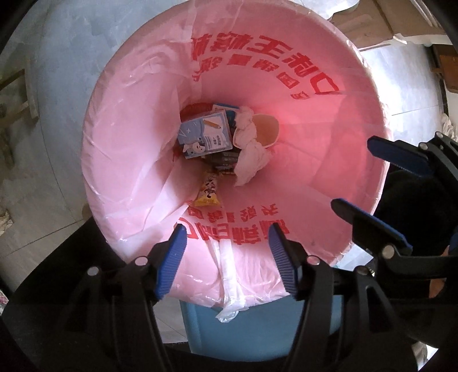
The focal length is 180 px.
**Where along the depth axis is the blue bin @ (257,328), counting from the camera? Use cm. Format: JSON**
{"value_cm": 21.1}

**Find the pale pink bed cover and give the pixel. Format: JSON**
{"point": null}

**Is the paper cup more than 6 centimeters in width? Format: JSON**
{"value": false}

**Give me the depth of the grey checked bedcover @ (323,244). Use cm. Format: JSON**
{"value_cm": null}

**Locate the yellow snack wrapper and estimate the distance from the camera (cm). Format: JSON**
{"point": [208, 190], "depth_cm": 27.2}

